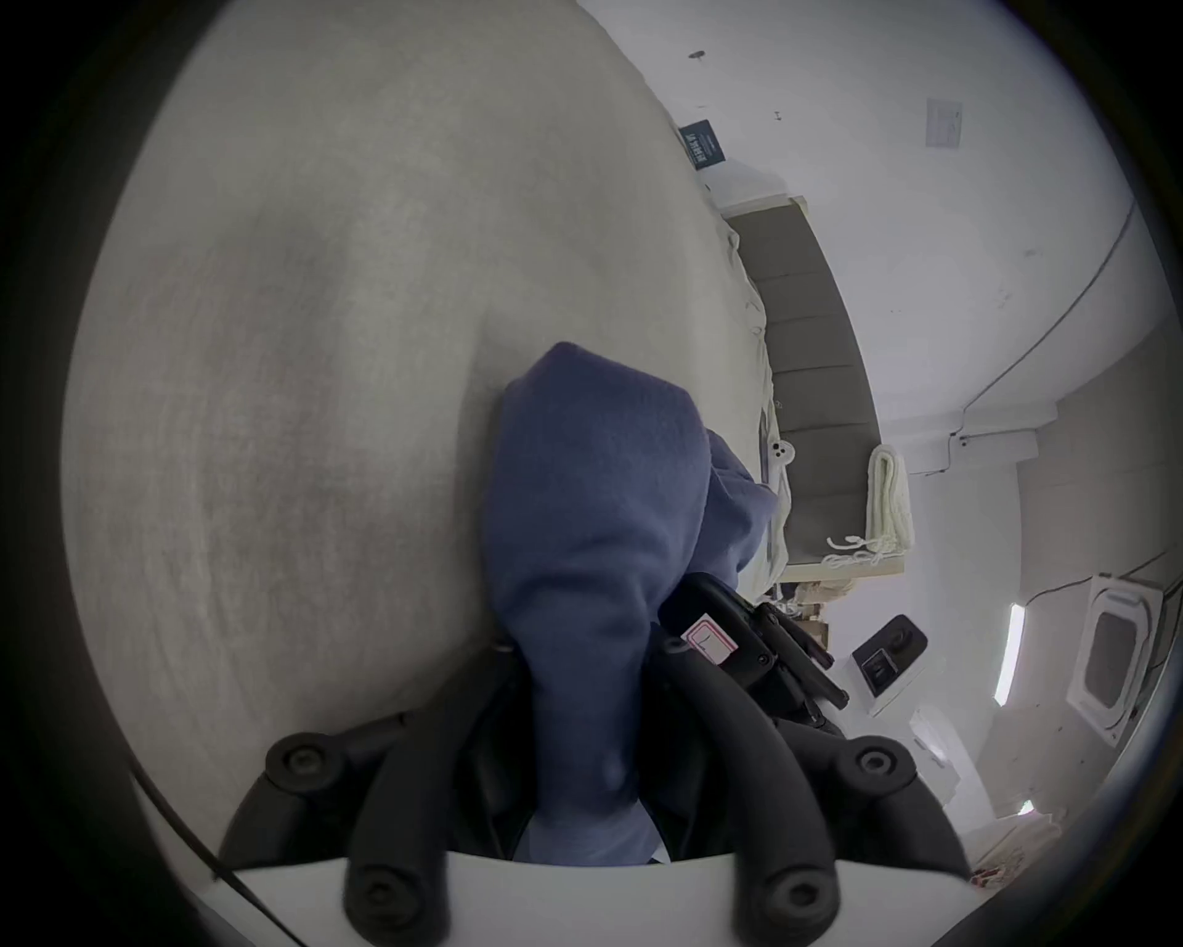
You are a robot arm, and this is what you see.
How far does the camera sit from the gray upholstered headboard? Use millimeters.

Its depth is about 725 mm.

